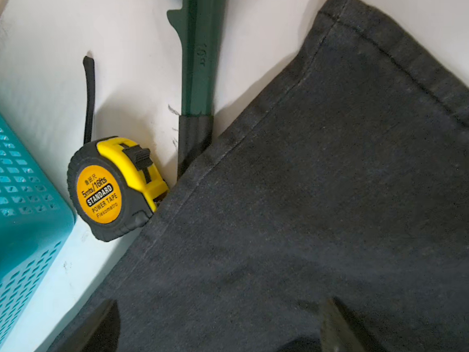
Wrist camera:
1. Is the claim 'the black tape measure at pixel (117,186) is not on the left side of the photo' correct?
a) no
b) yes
a) no
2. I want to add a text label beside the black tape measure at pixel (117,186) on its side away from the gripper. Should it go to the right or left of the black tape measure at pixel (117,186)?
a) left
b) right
a) left
